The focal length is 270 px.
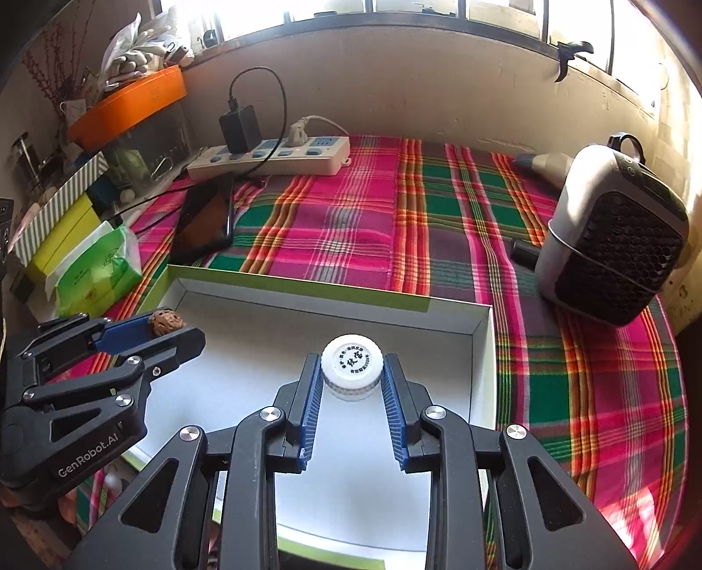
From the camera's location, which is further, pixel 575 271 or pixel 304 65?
pixel 304 65

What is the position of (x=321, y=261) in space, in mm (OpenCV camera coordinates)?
(-23, -27, 219)

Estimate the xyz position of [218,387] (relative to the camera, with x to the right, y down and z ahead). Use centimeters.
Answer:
(-8.7, 6.2, 15.8)

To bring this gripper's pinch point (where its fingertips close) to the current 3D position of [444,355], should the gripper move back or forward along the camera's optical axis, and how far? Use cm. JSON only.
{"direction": "forward", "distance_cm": 3.1}

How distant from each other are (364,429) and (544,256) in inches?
6.78

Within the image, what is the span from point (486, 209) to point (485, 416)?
0.720 ft

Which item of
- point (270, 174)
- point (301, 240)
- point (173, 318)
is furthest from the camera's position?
point (270, 174)

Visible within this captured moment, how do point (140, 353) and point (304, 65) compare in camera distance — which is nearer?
point (140, 353)

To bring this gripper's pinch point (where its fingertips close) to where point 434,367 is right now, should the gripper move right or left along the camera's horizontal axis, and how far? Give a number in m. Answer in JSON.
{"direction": "right", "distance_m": 0.051}

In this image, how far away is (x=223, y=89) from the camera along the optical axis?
14.02 inches

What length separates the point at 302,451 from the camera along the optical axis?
6.7 cm

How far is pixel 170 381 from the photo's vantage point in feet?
0.528

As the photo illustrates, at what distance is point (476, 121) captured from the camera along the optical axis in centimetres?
33.3

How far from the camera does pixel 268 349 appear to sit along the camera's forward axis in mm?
173

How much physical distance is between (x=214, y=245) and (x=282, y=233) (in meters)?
0.069

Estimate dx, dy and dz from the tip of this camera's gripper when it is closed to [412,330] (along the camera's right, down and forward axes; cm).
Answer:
(4.0, -1.3, 4.3)

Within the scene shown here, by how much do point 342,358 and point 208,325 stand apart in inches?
5.06

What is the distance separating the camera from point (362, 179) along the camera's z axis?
0.294 m

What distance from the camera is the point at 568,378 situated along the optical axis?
138 millimetres

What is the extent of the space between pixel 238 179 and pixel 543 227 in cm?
38.2

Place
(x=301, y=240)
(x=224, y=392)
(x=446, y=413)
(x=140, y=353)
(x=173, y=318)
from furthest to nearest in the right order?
(x=301, y=240) > (x=224, y=392) > (x=173, y=318) > (x=140, y=353) > (x=446, y=413)

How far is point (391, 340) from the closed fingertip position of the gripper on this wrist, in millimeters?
48

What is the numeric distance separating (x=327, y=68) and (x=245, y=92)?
160mm

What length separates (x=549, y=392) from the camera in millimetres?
136

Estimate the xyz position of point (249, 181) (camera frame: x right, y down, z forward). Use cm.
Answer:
(-13.0, -14.8, 31.5)

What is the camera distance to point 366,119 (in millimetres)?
382

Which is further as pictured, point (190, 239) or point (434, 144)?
point (434, 144)
